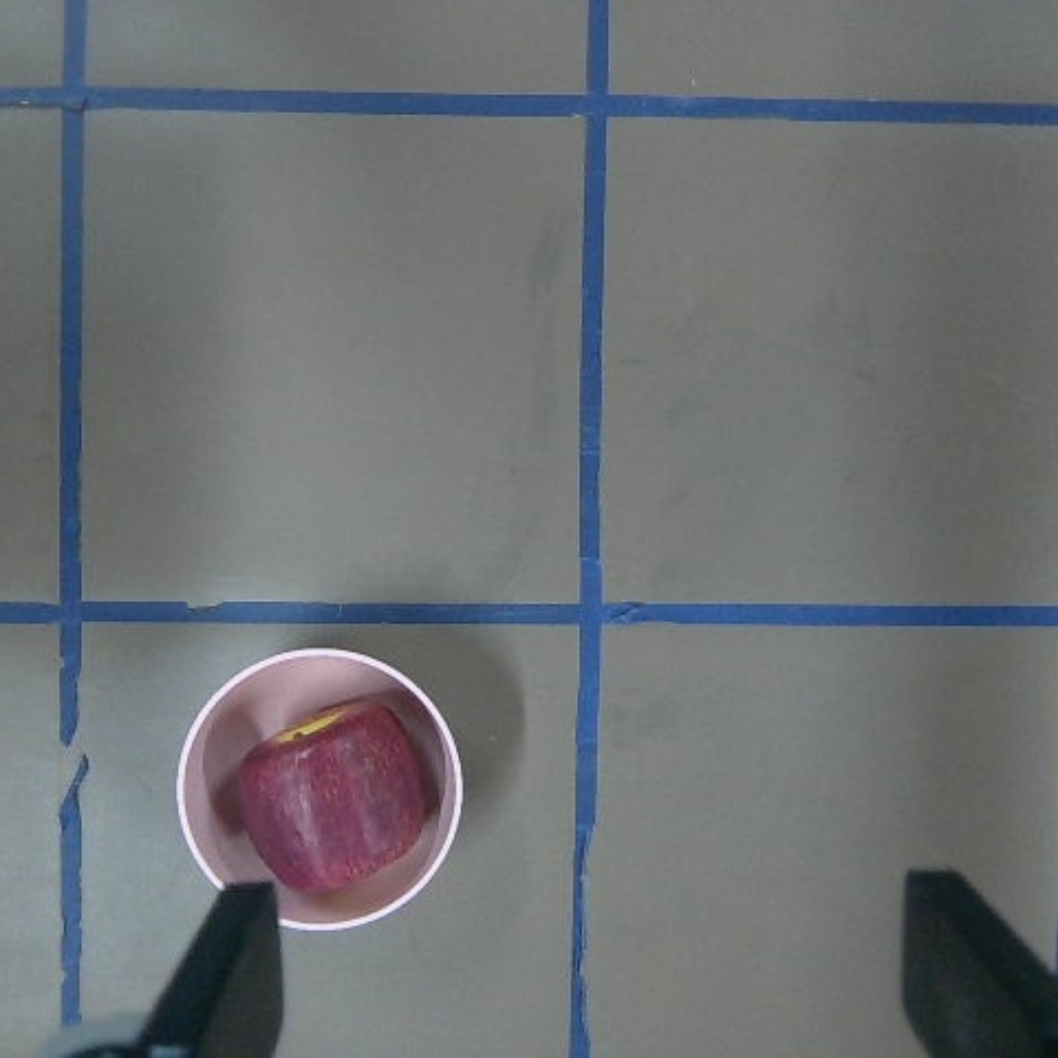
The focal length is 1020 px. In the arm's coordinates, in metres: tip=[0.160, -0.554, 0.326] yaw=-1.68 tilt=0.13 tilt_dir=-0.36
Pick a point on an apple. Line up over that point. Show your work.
Apple: pixel (331, 787)
Going straight down, the gripper lands at: (519, 672)
Error right in the image ≈ -0.083 m
Error up in the image ≈ -0.041 m
Image right, in the arm's axes = (cos(yaw), sin(yaw)) = (cos(-1.68), sin(-1.68)) = (-0.109, -0.994)
Image up, in the arm's axes = (-sin(yaw), cos(yaw)) = (0.994, -0.109)
Move = error right × image right + error up × image up = -0.083 × (-0.109, -0.994) + (-0.041) × (0.994, -0.109) = (-0.032, 0.087) m
New position = tip + move = (0.160, -0.554) + (-0.032, 0.087) = (0.128, -0.467) m
Length of the move = √((-0.032)² + 0.087²) = 0.093 m
Lined up to begin with (within 0.02 m)? 0.093 ≥ 0.02, so no
